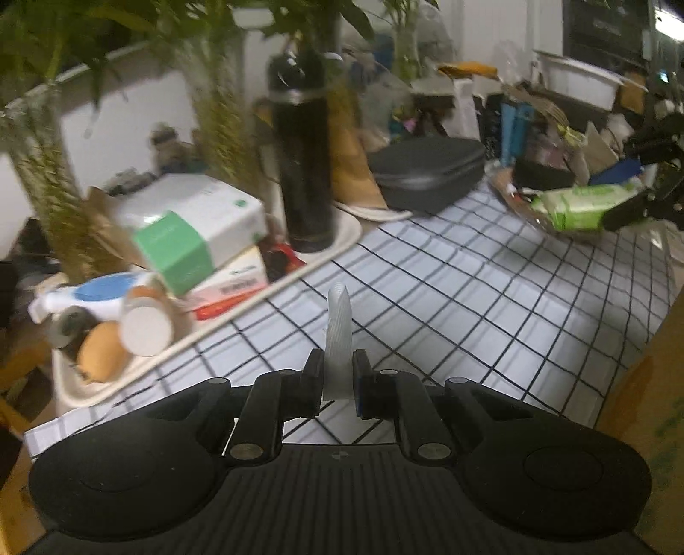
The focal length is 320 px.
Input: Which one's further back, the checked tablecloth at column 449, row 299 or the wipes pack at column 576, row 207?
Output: The checked tablecloth.
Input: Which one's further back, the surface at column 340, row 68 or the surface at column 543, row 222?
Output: The surface at column 543, row 222.
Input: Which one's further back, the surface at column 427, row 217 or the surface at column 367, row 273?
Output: The surface at column 427, row 217.
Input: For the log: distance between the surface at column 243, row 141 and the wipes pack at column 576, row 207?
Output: 40.7 centimetres.
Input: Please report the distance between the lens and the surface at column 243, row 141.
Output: 40.0 centimetres.
